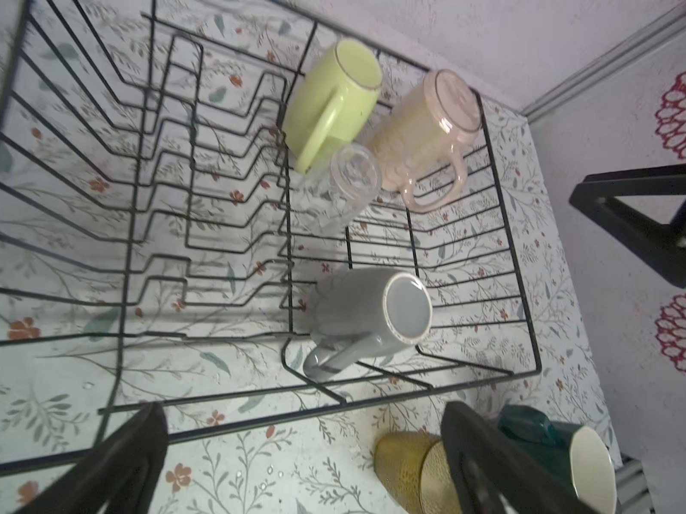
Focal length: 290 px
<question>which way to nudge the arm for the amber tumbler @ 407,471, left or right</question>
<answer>right</answer>
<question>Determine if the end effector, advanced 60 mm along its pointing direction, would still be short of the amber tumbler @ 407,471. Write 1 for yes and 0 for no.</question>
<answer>1</answer>
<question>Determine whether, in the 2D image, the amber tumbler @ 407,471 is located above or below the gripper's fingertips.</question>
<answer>below</answer>
